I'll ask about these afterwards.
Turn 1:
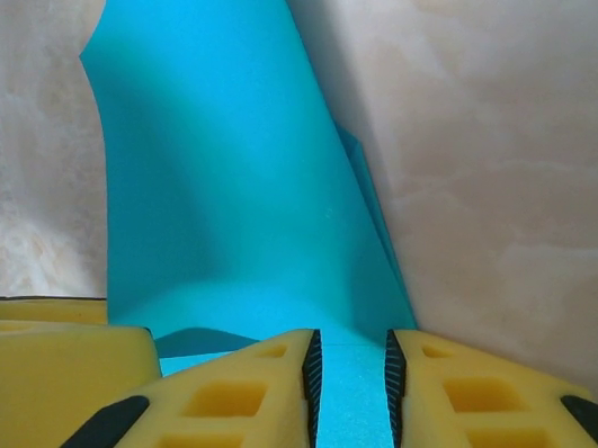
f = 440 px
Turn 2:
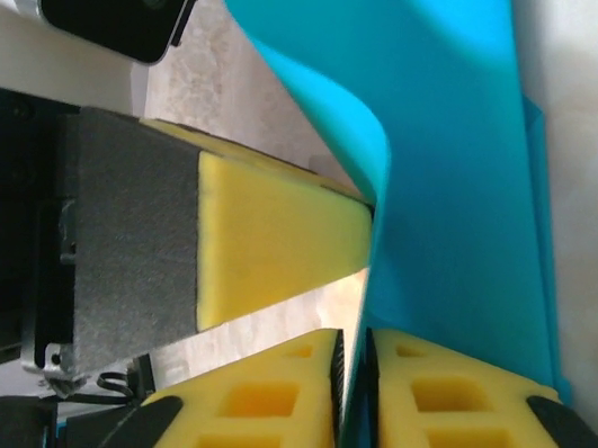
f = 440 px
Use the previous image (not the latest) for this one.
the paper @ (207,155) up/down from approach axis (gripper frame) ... Up 28 millimetres.
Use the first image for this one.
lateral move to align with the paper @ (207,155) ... Left 39 millimetres.
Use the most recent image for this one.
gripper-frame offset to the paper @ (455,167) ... Right 21 millimetres / up 34 millimetres / forward 18 millimetres.
